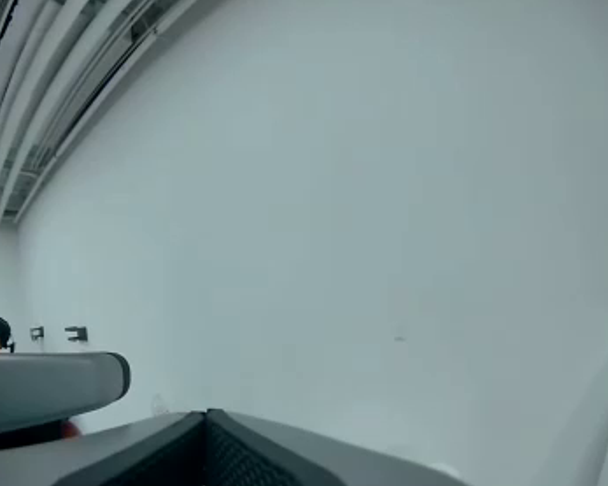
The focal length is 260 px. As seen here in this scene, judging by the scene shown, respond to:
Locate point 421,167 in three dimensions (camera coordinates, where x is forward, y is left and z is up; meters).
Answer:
(0.667, -0.289, 0.183)

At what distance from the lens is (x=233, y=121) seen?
0.89m

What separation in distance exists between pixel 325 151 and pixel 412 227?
0.999 feet

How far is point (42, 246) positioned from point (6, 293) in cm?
126.8

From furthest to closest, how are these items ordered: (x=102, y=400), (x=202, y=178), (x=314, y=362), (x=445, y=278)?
(x=202, y=178) > (x=314, y=362) > (x=445, y=278) > (x=102, y=400)

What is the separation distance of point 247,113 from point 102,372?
0.94 m

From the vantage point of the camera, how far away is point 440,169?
0.65m

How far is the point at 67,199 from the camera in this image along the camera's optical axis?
4.688ft

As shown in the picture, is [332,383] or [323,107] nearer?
[332,383]

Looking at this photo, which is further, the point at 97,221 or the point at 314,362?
the point at 97,221

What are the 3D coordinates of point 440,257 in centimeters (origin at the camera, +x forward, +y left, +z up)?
(63.1, -31.9, -2.6)

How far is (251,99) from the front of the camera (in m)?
0.87

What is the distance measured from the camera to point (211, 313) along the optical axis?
0.85 meters

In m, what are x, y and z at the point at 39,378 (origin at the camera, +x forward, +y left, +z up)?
(0.057, 0.095, -0.049)

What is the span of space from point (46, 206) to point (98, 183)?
1.10m

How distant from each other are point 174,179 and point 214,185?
229 millimetres

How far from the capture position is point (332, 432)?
25.70 inches

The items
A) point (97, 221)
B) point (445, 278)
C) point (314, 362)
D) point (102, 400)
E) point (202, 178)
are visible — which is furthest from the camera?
point (97, 221)

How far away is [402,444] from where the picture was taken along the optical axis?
58.6 centimetres

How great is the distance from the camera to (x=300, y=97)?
805mm

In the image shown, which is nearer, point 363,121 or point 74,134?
point 363,121

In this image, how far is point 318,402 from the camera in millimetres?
680

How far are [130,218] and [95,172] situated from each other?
1.854ft
